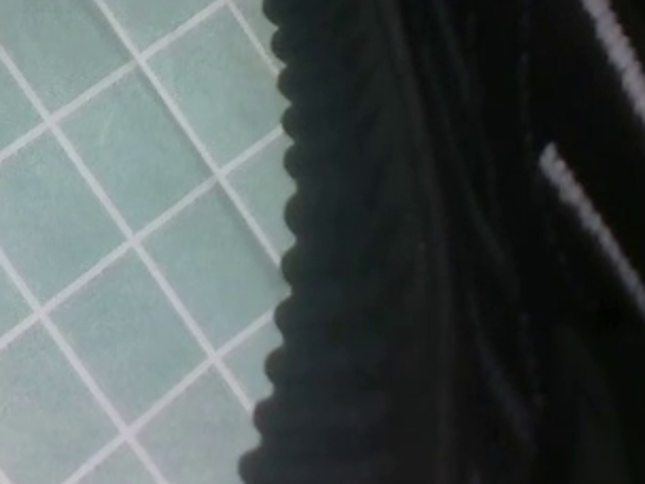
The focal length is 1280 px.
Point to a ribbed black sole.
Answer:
[342, 266]

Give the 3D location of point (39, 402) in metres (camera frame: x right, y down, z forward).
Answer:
(-0.091, 0.052, 0.410)

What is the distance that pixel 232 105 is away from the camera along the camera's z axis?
1.479 feet

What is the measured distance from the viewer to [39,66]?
0.420 meters

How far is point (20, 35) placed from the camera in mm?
418

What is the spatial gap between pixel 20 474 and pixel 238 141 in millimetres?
135

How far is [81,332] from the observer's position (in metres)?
0.419

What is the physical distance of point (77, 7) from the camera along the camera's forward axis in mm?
428

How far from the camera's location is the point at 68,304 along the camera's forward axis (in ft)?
1.370

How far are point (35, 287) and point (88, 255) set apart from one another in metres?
0.021

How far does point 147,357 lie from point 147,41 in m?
0.109

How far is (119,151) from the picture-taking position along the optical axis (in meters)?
0.430

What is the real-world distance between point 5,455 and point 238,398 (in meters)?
0.082

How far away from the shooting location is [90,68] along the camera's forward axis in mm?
428

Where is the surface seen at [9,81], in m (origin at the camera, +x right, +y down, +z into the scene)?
(-0.103, -0.053, 0.414)
